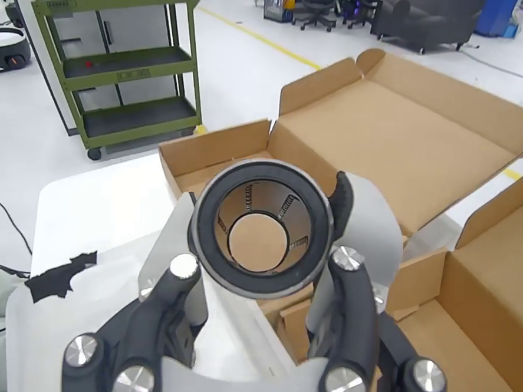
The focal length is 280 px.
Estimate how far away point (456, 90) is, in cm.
42.5
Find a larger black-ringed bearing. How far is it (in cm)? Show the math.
Location: (221, 198)
Edge pixels: (244, 296), (280, 162)
Apparent size = √((280 − 244)² + (296 − 162)²) = 139 px
Real size ≈ 4.9 cm
Depth = focal length × real size / apparent size = 280 × 4.9 / 139 = 9.9 cm
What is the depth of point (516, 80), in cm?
236.8
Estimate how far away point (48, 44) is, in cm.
108.9
